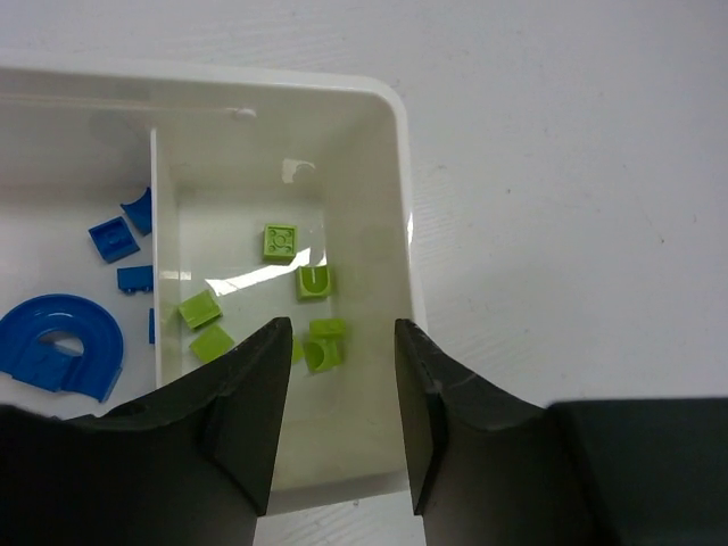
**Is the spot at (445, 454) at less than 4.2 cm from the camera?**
no

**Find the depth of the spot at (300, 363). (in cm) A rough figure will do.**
23

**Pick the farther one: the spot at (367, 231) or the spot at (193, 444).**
spot at (367, 231)

